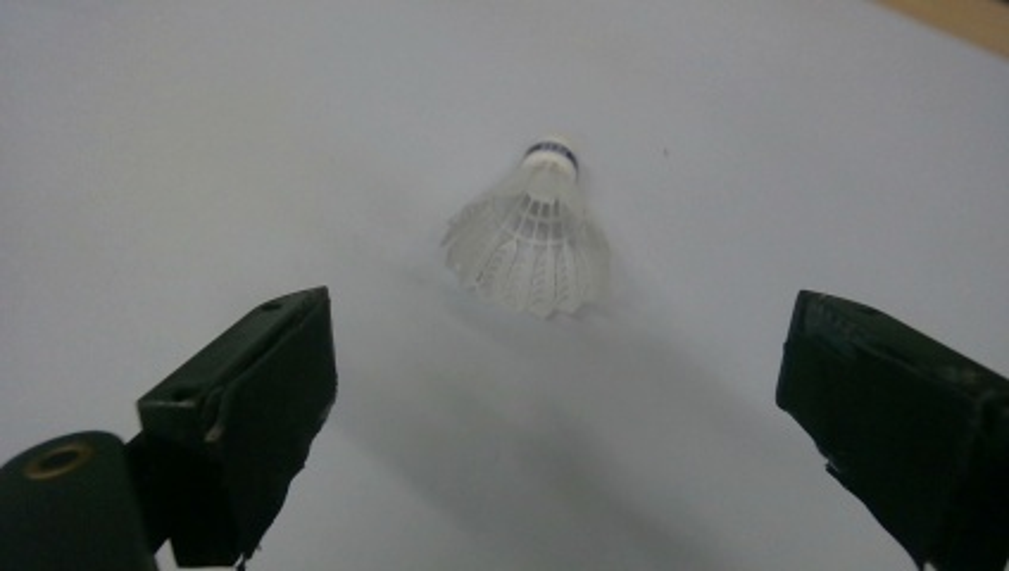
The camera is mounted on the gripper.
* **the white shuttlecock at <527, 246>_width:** 69 millimeters.
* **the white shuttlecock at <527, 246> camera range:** 233 millimeters.
